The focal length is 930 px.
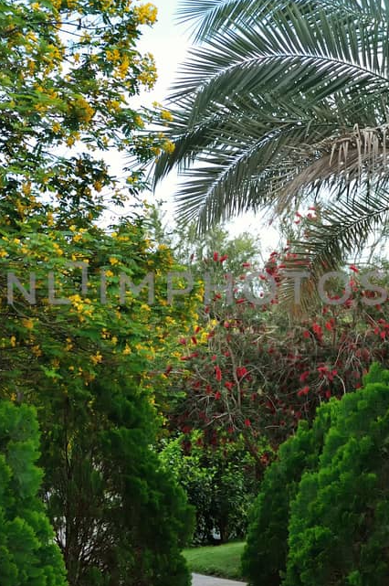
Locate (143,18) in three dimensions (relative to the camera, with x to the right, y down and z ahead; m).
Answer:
(-0.42, -2.27, 7.69)

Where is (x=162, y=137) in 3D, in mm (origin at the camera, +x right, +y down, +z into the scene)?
(-275, -1310, 7834)

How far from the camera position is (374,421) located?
6049 millimetres

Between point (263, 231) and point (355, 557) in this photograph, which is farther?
point (263, 231)

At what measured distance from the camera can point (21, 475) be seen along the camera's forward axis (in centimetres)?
433

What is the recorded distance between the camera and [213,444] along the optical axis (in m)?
14.2

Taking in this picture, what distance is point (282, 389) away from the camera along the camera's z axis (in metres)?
13.7

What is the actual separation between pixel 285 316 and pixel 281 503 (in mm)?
3420

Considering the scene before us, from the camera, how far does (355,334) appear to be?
42.4 feet

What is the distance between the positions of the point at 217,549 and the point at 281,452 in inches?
183

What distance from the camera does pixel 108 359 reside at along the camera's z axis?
7.09m

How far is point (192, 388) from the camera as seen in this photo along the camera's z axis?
1392cm

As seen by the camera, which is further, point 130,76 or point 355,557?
point 130,76

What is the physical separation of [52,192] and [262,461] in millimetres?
7794

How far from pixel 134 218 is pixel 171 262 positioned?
63 centimetres

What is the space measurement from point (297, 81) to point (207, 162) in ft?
3.38

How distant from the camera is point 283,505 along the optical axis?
9.96m

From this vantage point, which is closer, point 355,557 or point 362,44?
point 355,557

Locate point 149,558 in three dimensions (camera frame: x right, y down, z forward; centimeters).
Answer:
(-37, 215, 759)

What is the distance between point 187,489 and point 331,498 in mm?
9397

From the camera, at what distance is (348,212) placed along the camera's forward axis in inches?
299
